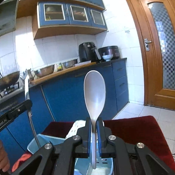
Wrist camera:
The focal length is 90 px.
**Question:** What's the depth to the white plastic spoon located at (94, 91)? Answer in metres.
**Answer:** 0.12

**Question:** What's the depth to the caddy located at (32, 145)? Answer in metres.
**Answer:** 0.17

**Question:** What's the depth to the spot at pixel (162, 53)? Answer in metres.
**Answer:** 0.87

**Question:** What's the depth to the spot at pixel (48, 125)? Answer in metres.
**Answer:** 0.47

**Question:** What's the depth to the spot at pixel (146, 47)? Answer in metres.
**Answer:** 1.02

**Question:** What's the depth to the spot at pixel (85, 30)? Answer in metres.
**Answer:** 1.22

